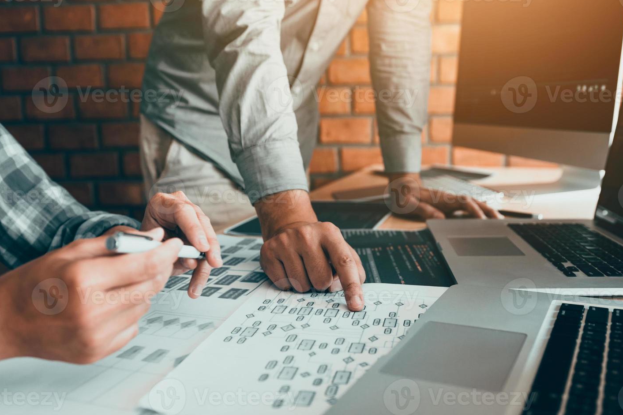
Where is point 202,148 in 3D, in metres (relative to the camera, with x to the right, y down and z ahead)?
(-0.25, -0.13, 1.12)

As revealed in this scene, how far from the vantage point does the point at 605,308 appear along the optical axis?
46cm

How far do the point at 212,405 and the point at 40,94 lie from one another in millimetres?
1859

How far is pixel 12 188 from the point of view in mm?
721

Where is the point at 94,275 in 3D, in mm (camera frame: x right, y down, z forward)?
(-163, 51, 368)

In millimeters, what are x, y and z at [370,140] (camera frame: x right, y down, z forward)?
(211, -240, 1747)

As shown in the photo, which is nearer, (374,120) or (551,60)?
(551,60)

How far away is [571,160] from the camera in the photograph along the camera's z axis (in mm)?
1023

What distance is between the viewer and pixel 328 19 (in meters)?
1.14

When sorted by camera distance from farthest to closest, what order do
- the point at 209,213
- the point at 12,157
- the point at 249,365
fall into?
1. the point at 209,213
2. the point at 12,157
3. the point at 249,365

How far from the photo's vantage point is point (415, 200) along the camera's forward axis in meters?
1.01

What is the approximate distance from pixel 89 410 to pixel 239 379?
0.36 feet

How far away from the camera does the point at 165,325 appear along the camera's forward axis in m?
0.50

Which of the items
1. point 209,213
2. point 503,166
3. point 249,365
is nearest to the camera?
point 249,365

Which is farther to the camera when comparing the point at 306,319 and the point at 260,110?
the point at 260,110

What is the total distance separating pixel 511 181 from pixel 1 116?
184 cm

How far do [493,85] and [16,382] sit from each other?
127 centimetres

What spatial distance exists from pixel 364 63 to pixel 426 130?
0.32 metres

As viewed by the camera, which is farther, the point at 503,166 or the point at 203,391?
the point at 503,166

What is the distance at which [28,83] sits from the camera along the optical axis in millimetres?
1852

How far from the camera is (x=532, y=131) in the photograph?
46.0 inches

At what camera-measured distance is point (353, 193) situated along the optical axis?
1272 millimetres

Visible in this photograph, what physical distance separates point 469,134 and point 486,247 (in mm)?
786
